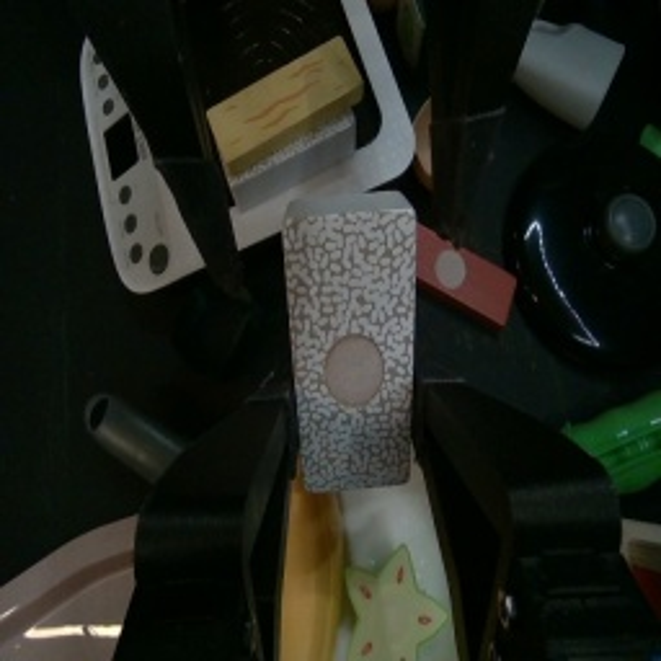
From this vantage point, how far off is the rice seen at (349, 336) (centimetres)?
Approximately 11.8 centimetres.
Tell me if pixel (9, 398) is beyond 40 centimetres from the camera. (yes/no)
no
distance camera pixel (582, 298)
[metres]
Somewhere near 0.227 metres.
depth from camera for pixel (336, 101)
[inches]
Roughly 7.8 inches.
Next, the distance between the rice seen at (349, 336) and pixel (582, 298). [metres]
About 0.175 metres apart.
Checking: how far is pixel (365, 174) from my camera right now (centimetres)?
I'd say 22.4 centimetres.
